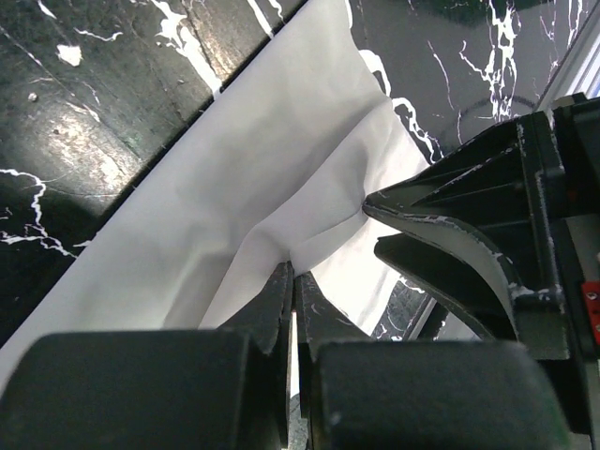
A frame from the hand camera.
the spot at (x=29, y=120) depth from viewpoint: 4.3 inches
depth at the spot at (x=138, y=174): 5.2 inches
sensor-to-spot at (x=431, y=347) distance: 1.3 inches
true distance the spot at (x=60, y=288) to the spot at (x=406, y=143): 7.7 inches
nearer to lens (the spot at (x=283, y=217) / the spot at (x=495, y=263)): The spot at (x=495, y=263)
